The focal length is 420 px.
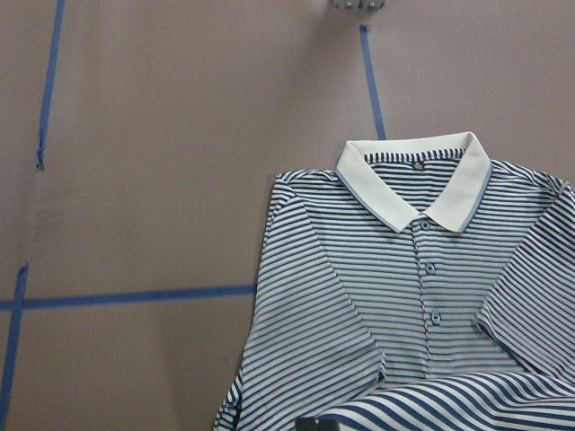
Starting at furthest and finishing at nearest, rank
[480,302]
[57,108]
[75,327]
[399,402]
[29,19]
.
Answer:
[29,19]
[57,108]
[480,302]
[75,327]
[399,402]

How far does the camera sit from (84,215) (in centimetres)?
44.9

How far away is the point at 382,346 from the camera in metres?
0.42

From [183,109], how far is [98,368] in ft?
0.99

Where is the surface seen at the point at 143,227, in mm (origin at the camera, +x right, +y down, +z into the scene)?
(-155, 10, 448)

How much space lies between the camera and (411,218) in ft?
1.55

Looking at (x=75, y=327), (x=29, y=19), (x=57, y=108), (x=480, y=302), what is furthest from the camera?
(x=29, y=19)

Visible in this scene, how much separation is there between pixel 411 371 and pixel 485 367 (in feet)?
0.25

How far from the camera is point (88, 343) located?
403mm

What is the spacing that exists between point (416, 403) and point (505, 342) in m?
0.23

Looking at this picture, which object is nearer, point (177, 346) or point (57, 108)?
point (177, 346)

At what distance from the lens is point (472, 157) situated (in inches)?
19.78

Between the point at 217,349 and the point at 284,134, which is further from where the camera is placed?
the point at 284,134

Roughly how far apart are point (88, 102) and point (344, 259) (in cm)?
35.3

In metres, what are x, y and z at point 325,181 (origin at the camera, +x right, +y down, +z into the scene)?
(0.043, -0.041, 0.480)

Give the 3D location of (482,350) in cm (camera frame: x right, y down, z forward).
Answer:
(19.8, 13.5, 42.5)

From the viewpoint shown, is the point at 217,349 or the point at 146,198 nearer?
the point at 217,349

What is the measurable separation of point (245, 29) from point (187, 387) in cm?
44.4

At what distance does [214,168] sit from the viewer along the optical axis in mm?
481

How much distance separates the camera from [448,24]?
58.7cm

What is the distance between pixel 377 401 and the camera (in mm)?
250

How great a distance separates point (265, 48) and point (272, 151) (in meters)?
0.15

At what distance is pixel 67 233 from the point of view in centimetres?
44.0
